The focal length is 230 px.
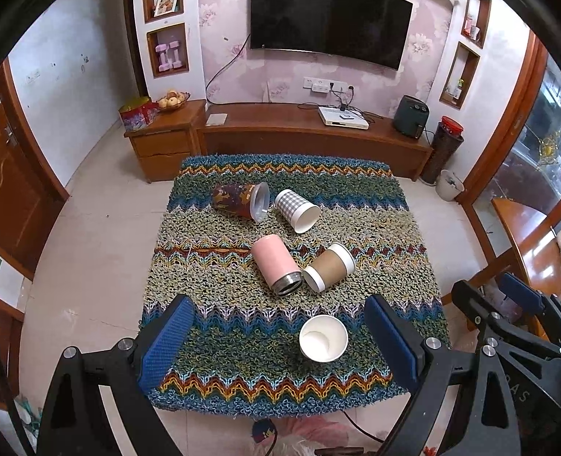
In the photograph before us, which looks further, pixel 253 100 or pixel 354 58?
pixel 253 100

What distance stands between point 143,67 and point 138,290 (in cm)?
145.2

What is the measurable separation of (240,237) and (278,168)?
0.791 ft

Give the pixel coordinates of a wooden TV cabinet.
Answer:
[312,133]

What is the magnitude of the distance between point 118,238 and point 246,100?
1.323 meters

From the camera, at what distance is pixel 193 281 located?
0.406m

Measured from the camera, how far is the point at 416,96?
4.485ft

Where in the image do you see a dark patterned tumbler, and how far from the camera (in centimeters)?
[239,200], 45.3 centimeters

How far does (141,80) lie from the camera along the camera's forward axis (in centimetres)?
204.5

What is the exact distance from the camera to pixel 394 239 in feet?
1.607

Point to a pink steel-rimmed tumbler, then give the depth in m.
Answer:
(273, 264), 0.378 m

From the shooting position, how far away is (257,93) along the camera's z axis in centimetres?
144.1

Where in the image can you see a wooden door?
[9, 194]

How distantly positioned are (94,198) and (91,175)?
396 mm

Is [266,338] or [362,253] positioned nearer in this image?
[266,338]

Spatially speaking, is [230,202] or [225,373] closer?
[225,373]

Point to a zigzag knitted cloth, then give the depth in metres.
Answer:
[239, 355], 0.335 metres

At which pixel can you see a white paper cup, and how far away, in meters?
[323,339], 0.298 meters

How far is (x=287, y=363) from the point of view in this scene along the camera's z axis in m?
0.332

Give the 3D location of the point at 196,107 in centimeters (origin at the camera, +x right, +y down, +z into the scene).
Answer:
(-53.7, -78.3, 122.9)

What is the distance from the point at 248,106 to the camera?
4.784 ft

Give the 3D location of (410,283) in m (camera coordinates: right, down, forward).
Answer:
(0.287, 0.119, 0.426)

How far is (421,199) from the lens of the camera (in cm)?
153.0
